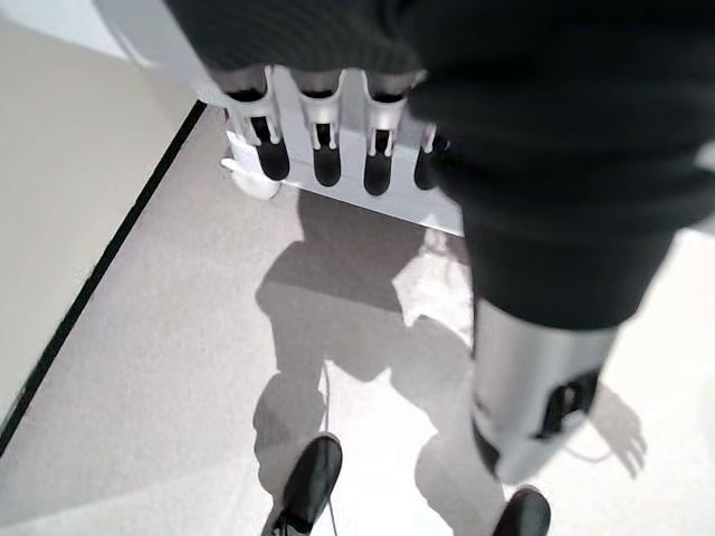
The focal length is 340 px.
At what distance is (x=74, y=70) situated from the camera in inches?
16.73

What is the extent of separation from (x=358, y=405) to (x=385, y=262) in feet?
0.798

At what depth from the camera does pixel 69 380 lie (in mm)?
514

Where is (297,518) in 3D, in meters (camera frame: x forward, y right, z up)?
(0.459, -0.073, -0.294)

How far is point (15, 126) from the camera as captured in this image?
1.243 feet

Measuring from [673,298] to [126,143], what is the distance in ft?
3.200

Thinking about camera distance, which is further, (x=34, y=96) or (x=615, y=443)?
(x=615, y=443)

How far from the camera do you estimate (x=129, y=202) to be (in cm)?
58.6

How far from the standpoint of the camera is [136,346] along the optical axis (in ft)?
1.756

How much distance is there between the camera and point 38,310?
1.577ft

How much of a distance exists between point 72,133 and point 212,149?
22.5 cm

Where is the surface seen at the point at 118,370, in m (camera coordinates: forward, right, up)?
(0.522, -0.352, -0.110)

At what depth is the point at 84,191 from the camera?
49.3 centimetres

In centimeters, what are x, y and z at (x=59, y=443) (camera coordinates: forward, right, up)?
(48.5, -41.1, -20.6)

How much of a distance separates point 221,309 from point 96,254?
0.706ft

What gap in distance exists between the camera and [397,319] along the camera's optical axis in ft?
1.881

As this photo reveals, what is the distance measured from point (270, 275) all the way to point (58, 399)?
352 mm

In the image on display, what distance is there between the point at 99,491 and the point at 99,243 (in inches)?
14.35

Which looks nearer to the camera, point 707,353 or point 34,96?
point 34,96

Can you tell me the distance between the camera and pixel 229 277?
579 millimetres
